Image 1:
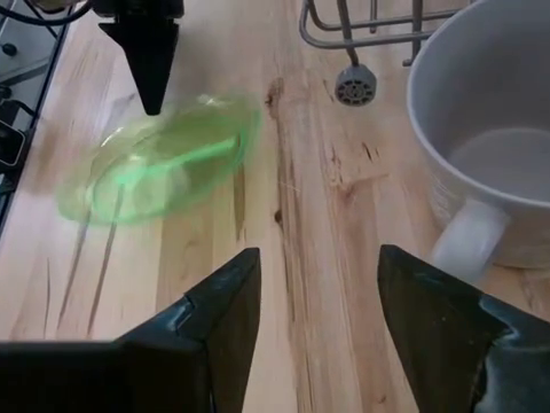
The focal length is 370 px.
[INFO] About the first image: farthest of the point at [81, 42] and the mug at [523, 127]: The point at [81, 42]
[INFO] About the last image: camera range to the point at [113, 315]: 27.1 cm
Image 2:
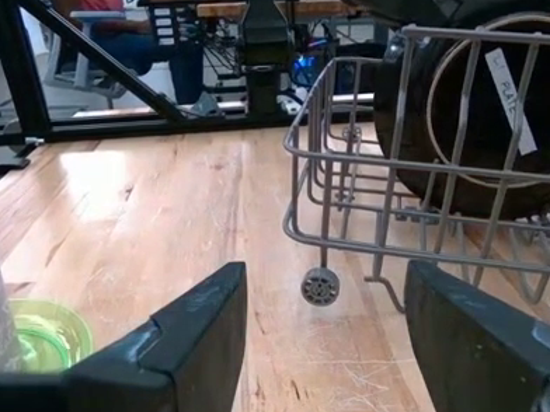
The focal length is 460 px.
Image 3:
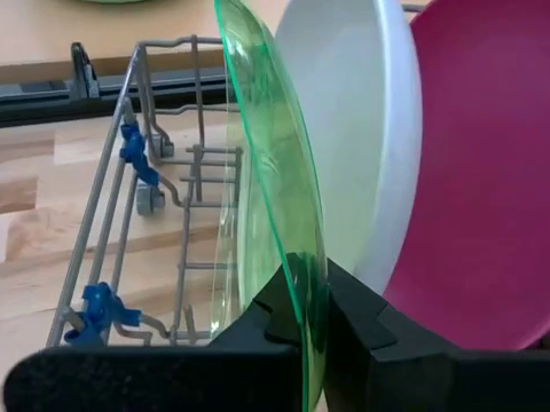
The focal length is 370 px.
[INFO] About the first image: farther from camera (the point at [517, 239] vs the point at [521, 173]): The point at [521, 173]
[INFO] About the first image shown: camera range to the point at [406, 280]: 8.4 cm
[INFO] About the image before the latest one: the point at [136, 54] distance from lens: 259.6 cm
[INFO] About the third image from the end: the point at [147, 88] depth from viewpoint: 31.6 cm
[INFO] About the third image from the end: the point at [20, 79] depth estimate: 249.6 cm
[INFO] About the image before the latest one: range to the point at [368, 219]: 44.4 cm
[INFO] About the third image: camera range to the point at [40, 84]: 36.5 cm
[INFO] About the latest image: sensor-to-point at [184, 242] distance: 29.5 cm
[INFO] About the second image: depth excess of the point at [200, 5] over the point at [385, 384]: 210.5 cm
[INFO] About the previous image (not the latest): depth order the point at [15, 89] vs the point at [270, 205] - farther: The point at [15, 89]
